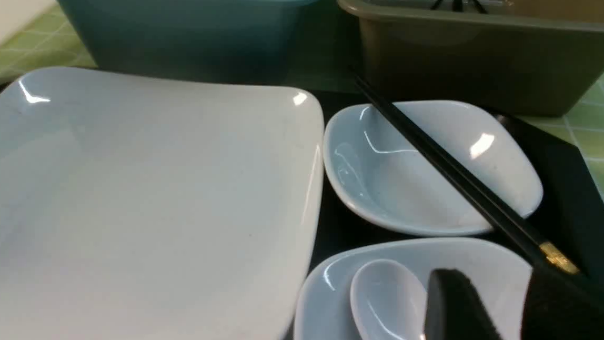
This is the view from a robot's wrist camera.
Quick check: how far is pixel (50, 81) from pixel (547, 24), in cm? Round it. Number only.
37
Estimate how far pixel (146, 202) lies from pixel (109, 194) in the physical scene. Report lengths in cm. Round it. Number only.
3
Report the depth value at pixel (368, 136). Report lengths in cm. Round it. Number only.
35
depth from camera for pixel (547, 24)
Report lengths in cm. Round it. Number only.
32
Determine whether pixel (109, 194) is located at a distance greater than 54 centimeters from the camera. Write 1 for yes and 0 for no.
0
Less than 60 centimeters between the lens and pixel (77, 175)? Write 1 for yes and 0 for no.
1
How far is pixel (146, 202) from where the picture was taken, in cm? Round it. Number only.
31
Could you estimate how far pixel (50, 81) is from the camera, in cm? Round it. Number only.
39
